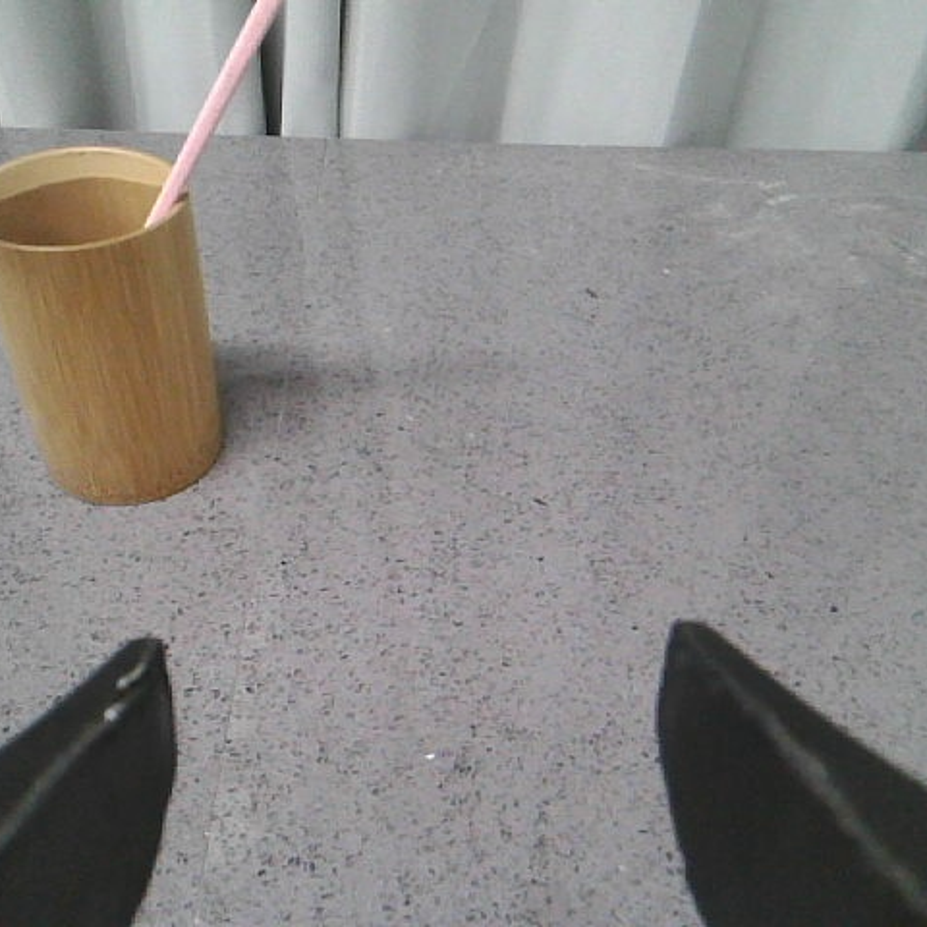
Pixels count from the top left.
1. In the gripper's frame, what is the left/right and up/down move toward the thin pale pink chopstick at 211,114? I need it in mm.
75mm to the left and 61mm up
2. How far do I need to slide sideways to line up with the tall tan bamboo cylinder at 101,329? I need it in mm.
118mm to the left
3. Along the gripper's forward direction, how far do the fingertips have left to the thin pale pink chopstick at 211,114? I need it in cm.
about 25.4cm
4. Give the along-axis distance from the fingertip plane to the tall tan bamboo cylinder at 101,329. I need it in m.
about 0.241m
